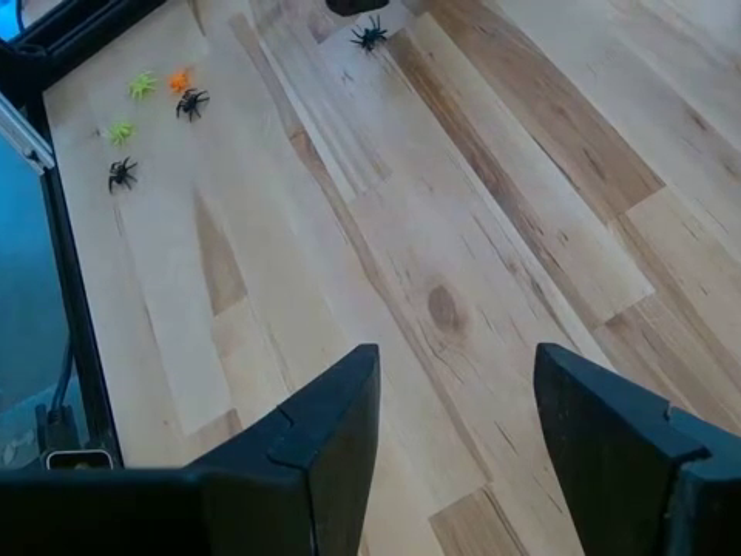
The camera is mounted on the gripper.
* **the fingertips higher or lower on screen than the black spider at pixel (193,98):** lower
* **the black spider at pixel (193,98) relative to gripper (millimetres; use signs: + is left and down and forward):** (+214, -49, +384)
